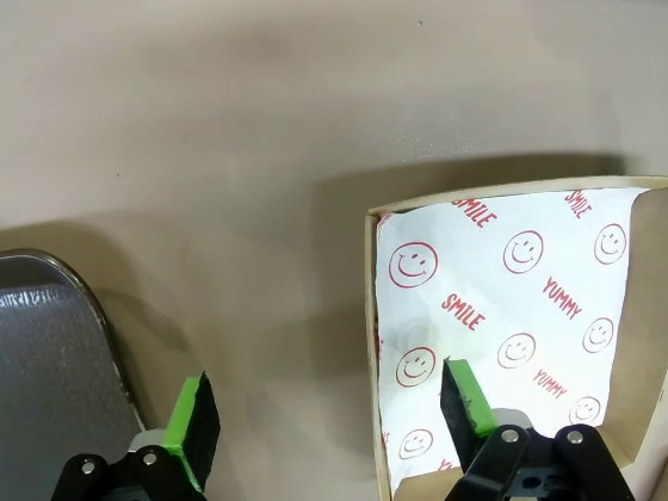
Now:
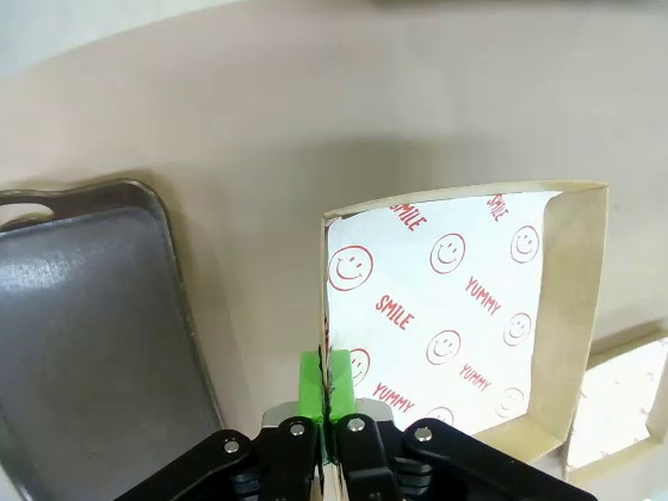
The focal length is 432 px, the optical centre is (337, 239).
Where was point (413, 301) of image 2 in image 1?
moved
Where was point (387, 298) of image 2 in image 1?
moved
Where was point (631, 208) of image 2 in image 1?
out of view
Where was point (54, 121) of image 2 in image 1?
out of view
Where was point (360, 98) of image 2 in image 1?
[472, 101]
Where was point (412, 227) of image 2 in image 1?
moved
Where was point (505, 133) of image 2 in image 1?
[664, 173]
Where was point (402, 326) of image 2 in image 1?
moved
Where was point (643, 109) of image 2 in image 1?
out of view
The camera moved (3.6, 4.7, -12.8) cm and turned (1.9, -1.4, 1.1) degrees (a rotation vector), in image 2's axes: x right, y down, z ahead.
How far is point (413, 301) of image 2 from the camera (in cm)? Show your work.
Match in image 1: it moved, so can't triangulate
Depth by eye ≈ 17.0 cm
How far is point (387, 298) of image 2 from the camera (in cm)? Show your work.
Match in image 1: it moved, so can't triangulate
Depth by eye ≈ 16.4 cm
